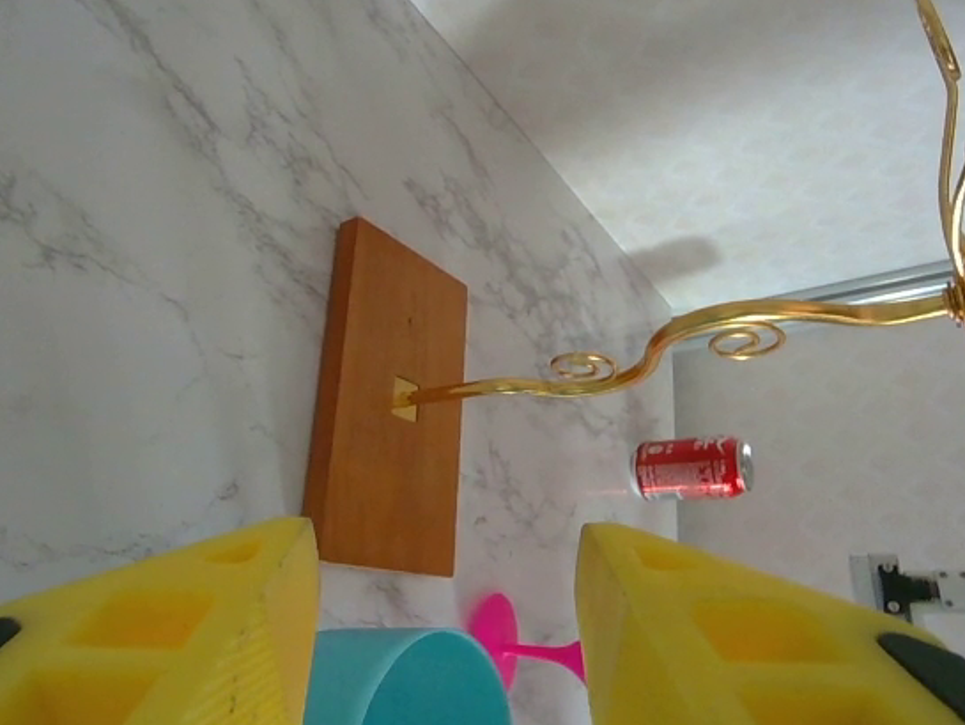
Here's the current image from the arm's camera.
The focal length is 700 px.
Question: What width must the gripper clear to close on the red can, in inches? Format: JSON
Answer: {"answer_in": 2.4}

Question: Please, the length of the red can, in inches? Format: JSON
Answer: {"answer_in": 4.7}

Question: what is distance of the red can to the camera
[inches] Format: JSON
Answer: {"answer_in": 28.3}

